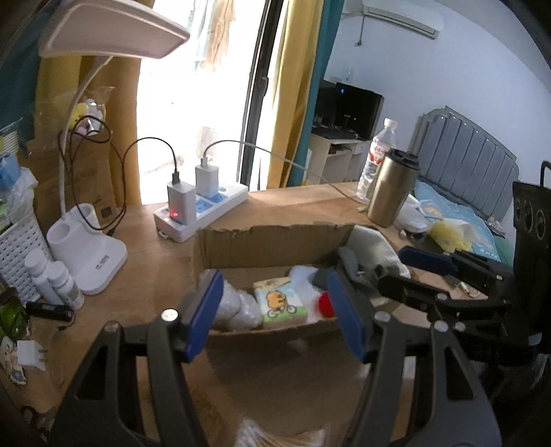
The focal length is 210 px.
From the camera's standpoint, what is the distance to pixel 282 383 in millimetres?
166

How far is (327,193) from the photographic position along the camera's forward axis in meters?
0.526

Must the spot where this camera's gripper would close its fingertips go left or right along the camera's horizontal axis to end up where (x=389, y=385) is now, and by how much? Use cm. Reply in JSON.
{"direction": "right", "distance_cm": 3.4}

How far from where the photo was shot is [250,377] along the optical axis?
167 mm

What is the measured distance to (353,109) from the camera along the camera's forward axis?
1.564m

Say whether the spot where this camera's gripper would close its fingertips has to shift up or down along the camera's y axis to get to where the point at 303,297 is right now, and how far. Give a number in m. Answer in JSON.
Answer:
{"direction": "down", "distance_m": 0.055}

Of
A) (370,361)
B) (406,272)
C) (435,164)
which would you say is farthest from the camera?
(435,164)

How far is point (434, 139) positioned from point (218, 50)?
6.739ft

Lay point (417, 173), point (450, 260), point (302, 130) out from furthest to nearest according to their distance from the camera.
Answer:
point (302, 130), point (417, 173), point (450, 260)

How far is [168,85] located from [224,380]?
1688 mm

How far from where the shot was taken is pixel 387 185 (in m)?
0.384

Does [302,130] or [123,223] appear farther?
[302,130]

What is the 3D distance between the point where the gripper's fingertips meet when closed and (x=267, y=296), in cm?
9.6

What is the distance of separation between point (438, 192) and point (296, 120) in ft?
5.545

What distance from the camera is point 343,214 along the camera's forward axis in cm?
45.2

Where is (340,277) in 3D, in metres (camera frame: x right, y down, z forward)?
(0.036, 0.030, 0.107)

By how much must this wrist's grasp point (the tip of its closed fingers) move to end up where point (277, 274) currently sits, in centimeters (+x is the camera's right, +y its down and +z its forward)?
(0.5, 3.7, 15.0)

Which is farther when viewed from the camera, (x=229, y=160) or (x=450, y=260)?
(x=229, y=160)

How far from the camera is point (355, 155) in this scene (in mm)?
1689

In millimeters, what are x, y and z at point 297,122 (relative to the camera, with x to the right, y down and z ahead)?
(121, -506, 985)

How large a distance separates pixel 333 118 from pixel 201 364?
1946mm

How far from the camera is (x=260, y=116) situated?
113.6 cm

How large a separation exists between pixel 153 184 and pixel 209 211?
5.576ft

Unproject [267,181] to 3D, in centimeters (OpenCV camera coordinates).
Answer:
(-3.3, -21.1, 107.5)

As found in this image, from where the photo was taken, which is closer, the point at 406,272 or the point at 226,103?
the point at 406,272

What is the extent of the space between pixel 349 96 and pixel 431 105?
88.2 centimetres

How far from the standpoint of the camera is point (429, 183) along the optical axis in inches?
65.98
